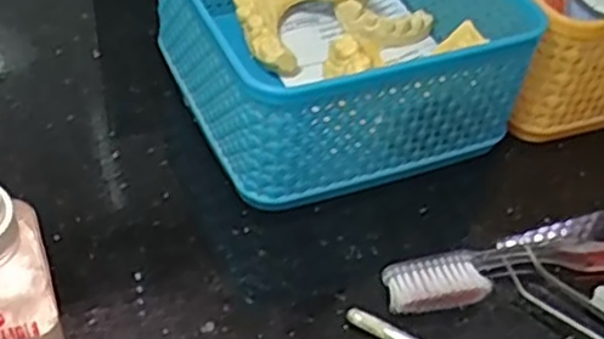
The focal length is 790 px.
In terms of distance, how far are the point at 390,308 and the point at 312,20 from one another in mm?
171

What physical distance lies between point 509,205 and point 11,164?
21.1 centimetres

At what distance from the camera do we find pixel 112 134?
34.6 cm

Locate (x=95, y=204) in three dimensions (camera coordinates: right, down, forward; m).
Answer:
(-0.084, 0.014, 0.318)

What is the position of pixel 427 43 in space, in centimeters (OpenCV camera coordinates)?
(6.0, -6.0, 39.5)

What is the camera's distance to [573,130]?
36.6 cm

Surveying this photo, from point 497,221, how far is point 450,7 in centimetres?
10.9

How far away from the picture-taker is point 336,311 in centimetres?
28.9

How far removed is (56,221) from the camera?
1.016 feet

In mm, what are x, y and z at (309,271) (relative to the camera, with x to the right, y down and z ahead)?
(3, 39, 300)

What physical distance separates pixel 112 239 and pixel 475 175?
15.9 centimetres

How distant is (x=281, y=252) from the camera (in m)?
0.31

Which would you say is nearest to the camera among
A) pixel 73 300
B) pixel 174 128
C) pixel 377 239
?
pixel 73 300

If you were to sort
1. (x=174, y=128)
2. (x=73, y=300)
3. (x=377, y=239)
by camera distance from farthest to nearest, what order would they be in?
(x=174, y=128), (x=377, y=239), (x=73, y=300)

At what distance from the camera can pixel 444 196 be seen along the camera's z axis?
1.113ft

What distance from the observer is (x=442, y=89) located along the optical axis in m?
0.31

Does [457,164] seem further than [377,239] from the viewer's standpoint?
Yes

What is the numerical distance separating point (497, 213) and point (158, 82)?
0.16m

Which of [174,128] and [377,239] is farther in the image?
[174,128]

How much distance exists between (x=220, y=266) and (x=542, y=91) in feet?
0.52

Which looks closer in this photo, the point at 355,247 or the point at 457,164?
the point at 355,247

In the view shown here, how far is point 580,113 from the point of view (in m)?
0.36

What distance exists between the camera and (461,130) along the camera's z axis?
0.34 meters
